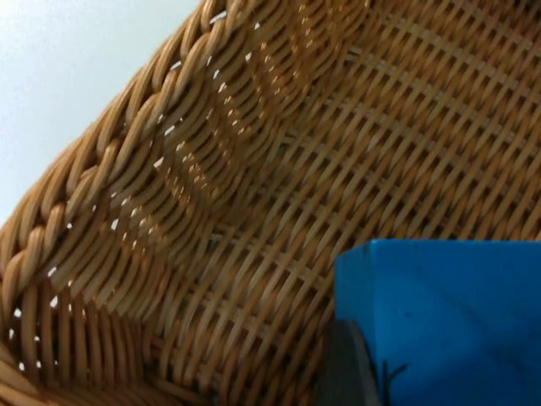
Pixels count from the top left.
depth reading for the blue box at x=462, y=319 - 12.4 centimetres
